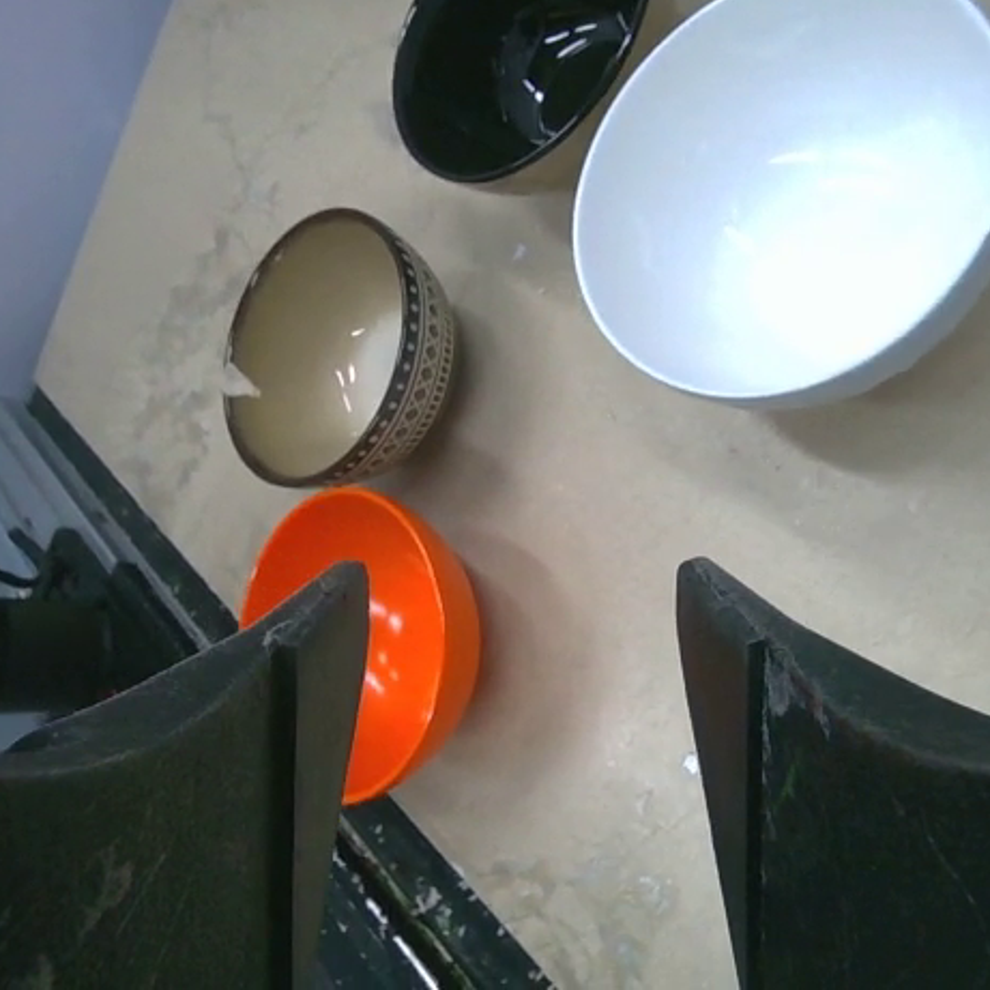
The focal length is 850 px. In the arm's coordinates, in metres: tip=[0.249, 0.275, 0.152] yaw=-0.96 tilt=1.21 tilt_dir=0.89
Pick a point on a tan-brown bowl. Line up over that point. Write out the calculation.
Tan-brown bowl: pixel (344, 325)
Going straight down, the gripper lands at: (801, 618)
Gap right in the picture ≈ -0.187 m
Gap up in the picture ≈ 0.137 m
Picture right, in the arm's axes = (cos(yaw), sin(yaw)) = (cos(-0.96), sin(-0.96)) = (0.574, -0.819)
Picture up, in the arm's axes = (-sin(yaw), cos(yaw)) = (0.819, 0.574)
Move = gap right × picture right + gap up × picture up = -0.187 × (0.574, -0.819) + 0.137 × (0.819, 0.574) = (0.005, 0.232) m
New position = tip + move = (0.249, 0.275) + (0.005, 0.232) = (0.254, 0.507) m
Distance to move = √(0.005² + 0.232²) = 0.232 m
Lined up before moving (within 0.02 m)? 0.232 ≥ 0.02, so no
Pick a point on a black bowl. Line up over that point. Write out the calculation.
Black bowl: pixel (516, 50)
Going straight down, the gripper lands at: (801, 618)
Gap right in the picture ≈ -0.085 m
Gap up in the picture ≈ 0.227 m
Picture right, in the arm's axes = (cos(yaw), sin(yaw)) = (cos(-0.96), sin(-0.96)) = (0.574, -0.819)
Picture up, in the arm's axes = (-sin(yaw), cos(yaw)) = (0.819, 0.574)
Move = gap right × picture right + gap up × picture up = -0.085 × (0.574, -0.819) + 0.227 × (0.819, 0.574) = (0.137, 0.200) m
New position = tip + move = (0.249, 0.275) + (0.137, 0.200) = (0.386, 0.475) m
Distance to move = √(0.137² + 0.200²) = 0.242 m
Lined up before moving (within 0.02 m)? 0.242 ≥ 0.02, so no
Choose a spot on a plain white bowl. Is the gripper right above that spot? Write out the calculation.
Plain white bowl: pixel (797, 200)
Going straight down, the gripper lands at: (801, 618)
Gap right in the picture ≈ 0.018 m
Gap up in the picture ≈ 0.124 m
Picture right, in the arm's axes = (cos(yaw), sin(yaw)) = (cos(-0.96), sin(-0.96)) = (0.574, -0.819)
Picture up, in the arm's axes = (-sin(yaw), cos(yaw)) = (0.819, 0.574)
Move = gap right × picture right + gap up × picture up = 0.018 × (0.574, -0.819) + 0.124 × (0.819, 0.574) = (0.112, 0.056) m
New position = tip + move = (0.249, 0.275) + (0.112, 0.056) = (0.361, 0.331) m
Distance to move = √(0.112² + 0.056²) = 0.125 m
Lined up (within 0.02 m)? 0.125 ≥ 0.02, so no
